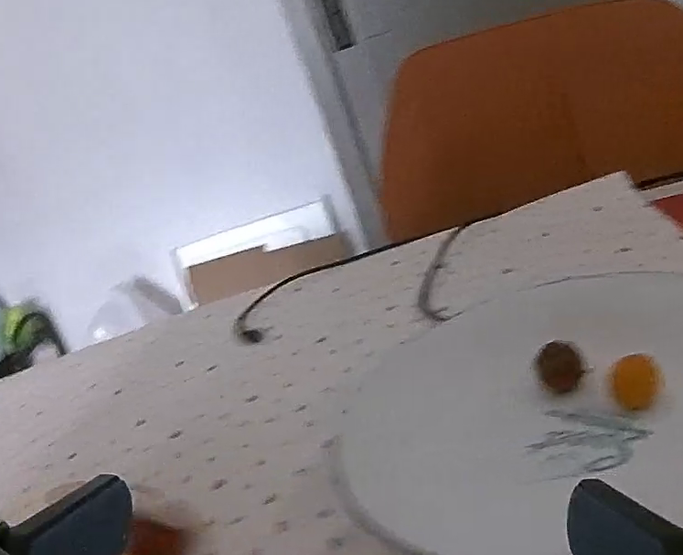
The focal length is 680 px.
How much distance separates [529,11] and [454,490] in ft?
5.276

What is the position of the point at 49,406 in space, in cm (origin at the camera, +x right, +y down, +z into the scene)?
(-25.8, 11.1, 55.8)

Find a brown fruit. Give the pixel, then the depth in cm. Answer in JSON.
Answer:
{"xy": [560, 367], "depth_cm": 31.2}

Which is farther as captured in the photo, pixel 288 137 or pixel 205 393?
pixel 288 137

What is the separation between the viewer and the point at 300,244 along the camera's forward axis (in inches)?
72.01

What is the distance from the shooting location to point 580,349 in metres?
0.332

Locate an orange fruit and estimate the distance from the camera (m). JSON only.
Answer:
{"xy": [635, 380], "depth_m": 0.281}

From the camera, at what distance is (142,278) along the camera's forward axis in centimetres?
194.5

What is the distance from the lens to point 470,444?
30.9 centimetres

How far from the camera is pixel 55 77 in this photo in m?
1.747

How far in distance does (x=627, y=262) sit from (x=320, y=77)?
1392 millimetres

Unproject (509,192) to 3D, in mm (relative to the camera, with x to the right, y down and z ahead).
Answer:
(188, -97, 750)

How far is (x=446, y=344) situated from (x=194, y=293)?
1.598 m

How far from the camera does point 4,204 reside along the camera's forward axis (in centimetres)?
188.0

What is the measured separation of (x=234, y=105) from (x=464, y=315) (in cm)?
152.1

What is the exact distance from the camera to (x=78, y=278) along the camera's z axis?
1.955m

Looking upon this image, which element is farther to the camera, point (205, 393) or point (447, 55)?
point (447, 55)

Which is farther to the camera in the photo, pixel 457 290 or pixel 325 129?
pixel 325 129

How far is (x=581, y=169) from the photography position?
0.767m
